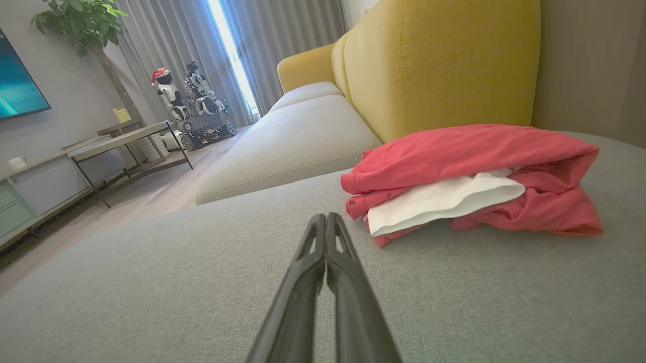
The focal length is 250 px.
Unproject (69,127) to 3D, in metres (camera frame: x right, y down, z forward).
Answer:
(-2.477, -0.725, 2.320)

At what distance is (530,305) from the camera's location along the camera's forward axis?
0.167 m

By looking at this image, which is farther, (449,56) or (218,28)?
(218,28)

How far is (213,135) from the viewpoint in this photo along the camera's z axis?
10.513ft

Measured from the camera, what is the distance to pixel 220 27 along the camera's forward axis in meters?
3.134

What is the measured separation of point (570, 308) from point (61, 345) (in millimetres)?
460

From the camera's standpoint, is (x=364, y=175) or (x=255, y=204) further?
(x=255, y=204)

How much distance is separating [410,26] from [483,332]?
1.700ft

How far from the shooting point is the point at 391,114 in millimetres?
587

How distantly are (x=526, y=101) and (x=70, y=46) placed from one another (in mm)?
3922

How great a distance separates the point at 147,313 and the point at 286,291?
26.8cm

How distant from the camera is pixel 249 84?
3.466 metres

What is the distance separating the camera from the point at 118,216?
5.657ft

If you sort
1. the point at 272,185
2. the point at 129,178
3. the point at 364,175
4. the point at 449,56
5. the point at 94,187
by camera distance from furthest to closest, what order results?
1. the point at 129,178
2. the point at 94,187
3. the point at 272,185
4. the point at 449,56
5. the point at 364,175

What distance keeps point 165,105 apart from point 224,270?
382.2 centimetres

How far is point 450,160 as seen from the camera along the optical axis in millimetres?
233

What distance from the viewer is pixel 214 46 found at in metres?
3.214

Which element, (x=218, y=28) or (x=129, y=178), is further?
(x=218, y=28)

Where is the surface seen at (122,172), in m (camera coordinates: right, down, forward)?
(-2.099, -0.302, 2.552)

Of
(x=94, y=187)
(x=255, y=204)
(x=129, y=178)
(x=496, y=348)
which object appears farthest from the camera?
(x=129, y=178)

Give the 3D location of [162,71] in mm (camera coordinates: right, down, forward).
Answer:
(-2062, -1672, 3124)

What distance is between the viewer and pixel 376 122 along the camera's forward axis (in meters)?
0.750

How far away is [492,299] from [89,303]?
43.1 cm
